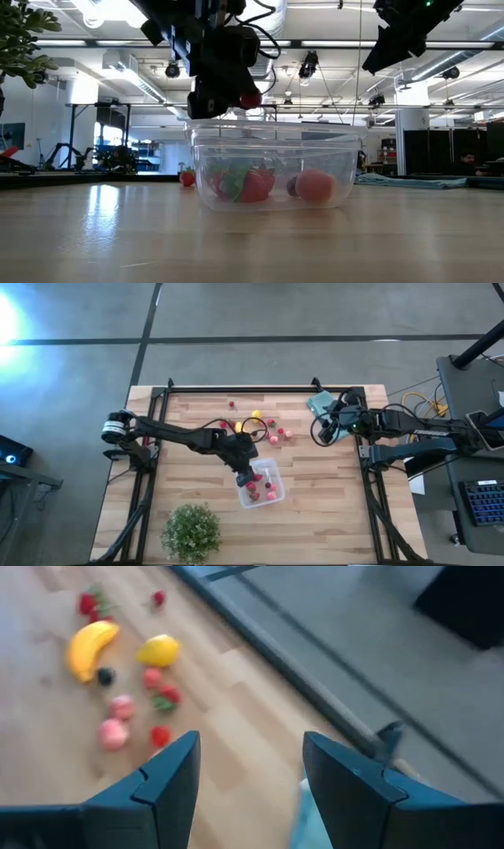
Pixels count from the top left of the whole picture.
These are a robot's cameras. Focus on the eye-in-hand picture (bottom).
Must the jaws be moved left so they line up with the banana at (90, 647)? Yes.
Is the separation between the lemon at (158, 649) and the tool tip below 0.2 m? No.
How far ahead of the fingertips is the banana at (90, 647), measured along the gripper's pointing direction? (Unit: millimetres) 279 mm or so.
